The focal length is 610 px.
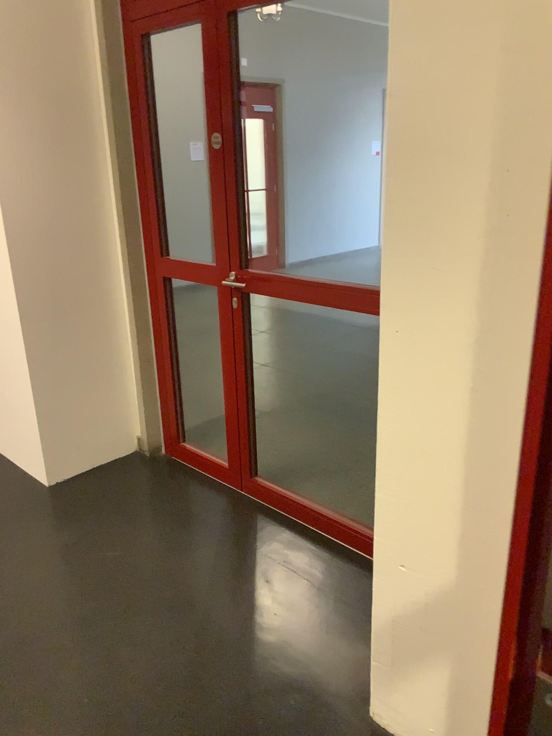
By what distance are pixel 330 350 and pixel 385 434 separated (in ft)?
11.5

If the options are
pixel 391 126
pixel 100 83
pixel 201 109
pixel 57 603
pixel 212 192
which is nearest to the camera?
pixel 391 126

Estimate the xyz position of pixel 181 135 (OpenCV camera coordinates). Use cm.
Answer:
(-51, -123, 335)

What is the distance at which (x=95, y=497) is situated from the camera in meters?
2.94

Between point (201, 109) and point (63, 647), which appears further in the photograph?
point (201, 109)

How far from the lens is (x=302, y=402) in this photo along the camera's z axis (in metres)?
4.00

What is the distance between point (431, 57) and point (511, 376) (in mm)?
624

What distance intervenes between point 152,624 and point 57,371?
1.37 m

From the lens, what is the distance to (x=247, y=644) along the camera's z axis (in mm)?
2027

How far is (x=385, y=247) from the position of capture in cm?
136

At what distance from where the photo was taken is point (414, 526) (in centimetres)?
146

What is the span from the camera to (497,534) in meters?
1.32

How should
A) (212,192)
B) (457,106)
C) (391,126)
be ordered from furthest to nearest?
(212,192) → (391,126) → (457,106)

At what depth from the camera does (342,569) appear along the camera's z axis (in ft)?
7.78

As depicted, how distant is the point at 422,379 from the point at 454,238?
0.31 meters

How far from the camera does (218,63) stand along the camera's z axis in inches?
96.3

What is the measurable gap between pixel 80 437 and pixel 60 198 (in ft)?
3.92

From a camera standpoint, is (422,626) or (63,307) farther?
(63,307)

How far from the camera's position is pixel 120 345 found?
3.21 metres

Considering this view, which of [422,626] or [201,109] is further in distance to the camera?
[201,109]

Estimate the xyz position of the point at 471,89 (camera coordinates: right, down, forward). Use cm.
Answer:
(36, -49, 111)

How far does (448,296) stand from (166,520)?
192cm

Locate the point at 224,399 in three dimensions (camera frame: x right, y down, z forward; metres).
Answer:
(-0.23, 0.18, 2.81)
